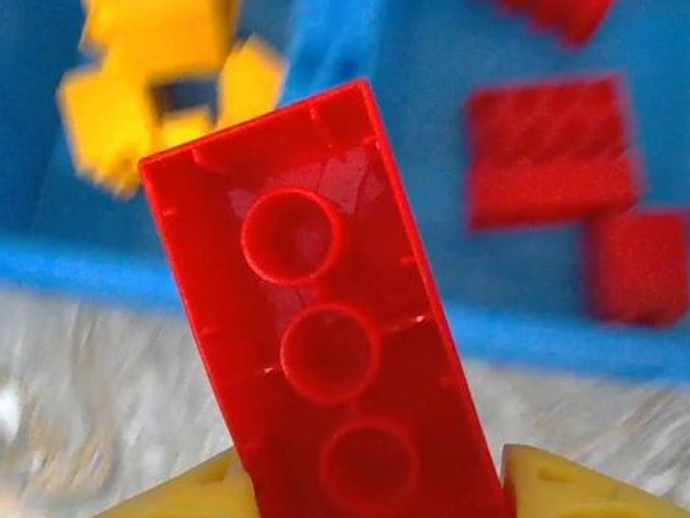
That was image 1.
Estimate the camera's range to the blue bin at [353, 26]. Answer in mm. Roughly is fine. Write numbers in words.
One hundred fifty-five millimetres.

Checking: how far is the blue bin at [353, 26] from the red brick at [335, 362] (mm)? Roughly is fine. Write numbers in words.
One hundred three millimetres.

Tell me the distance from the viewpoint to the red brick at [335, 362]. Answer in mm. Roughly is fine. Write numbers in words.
Eighty-five millimetres.

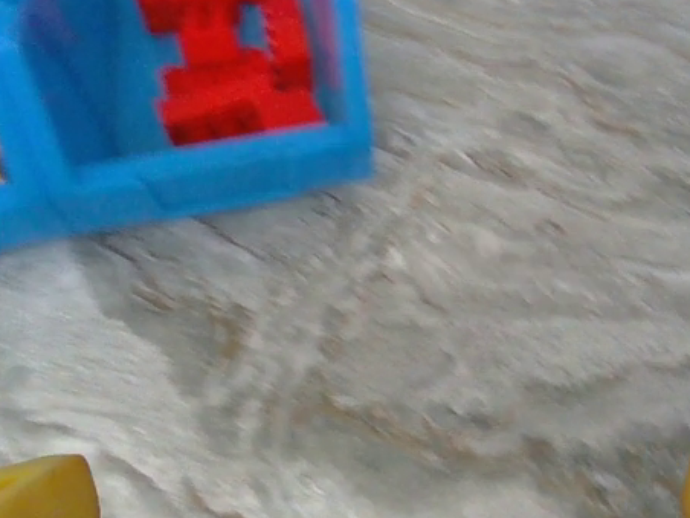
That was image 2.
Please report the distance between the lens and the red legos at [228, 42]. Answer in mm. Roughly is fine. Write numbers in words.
Three hundred fifty-two millimetres.

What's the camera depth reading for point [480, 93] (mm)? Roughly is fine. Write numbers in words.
Three hundred seventy-six millimetres.

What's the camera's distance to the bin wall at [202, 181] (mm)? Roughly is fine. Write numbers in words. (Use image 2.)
Two hundred ninety-one millimetres.

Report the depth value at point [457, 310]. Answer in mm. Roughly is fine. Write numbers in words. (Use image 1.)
One hundred ninety-six millimetres.

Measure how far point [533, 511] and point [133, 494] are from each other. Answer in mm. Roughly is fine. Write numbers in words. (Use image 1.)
Two hundred twenty-one millimetres.

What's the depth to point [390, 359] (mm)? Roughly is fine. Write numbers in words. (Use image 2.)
Two hundred eighty-seven millimetres.

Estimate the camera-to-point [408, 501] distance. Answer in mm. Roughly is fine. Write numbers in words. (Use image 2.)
Two hundred fifty-three millimetres.

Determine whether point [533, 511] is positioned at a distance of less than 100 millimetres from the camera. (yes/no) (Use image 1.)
Yes.

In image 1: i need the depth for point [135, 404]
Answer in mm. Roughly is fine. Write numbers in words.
Two hundred fifty-six millimetres.

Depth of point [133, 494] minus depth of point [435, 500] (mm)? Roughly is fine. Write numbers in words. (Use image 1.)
One hundred sixty-nine millimetres.

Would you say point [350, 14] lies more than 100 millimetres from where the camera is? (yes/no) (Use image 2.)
Yes.

